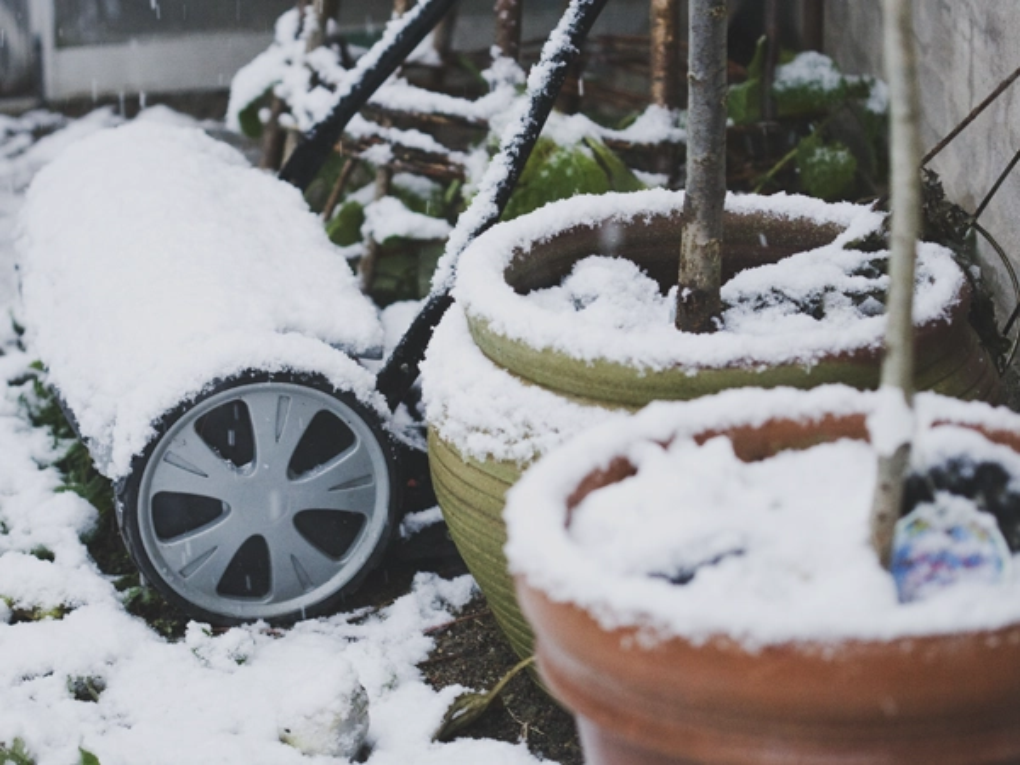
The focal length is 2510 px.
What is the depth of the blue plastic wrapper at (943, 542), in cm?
135.5
